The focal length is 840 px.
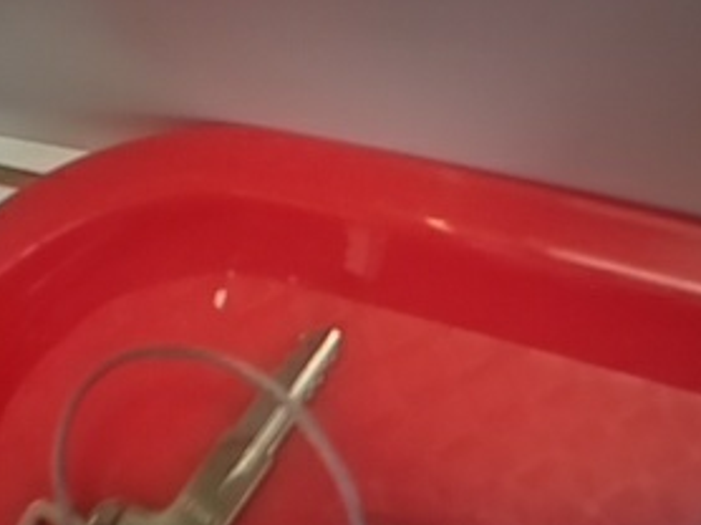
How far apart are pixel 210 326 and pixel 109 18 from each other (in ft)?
0.149

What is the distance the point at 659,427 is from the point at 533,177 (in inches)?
1.47

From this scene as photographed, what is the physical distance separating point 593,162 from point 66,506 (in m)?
0.087

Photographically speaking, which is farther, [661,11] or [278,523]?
[278,523]

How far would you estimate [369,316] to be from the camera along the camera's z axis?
123 mm

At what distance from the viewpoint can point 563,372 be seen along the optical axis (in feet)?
0.372

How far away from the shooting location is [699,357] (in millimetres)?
105

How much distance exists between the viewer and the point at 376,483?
0.371 ft

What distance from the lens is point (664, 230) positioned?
4.08 inches

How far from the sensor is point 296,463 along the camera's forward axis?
0.382 ft

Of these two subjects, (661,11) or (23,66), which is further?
(23,66)

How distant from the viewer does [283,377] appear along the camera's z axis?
0.121m

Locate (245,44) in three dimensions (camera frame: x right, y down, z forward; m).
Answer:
(-0.013, -0.027, 0.105)

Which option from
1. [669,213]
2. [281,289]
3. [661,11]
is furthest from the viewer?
[281,289]

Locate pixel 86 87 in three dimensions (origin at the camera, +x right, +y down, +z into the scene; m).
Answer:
(-0.040, -0.027, 0.129)

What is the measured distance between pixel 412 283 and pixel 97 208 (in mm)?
47

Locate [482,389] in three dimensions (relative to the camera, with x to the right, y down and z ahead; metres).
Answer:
(0.018, 0.018, 0.115)

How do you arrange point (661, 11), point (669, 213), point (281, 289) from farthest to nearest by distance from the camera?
point (281, 289) → point (669, 213) → point (661, 11)

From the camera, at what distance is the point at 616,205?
0.107m

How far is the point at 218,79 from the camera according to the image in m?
0.115

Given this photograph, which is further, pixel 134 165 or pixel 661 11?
pixel 134 165

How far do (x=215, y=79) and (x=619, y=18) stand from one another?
5.6cm
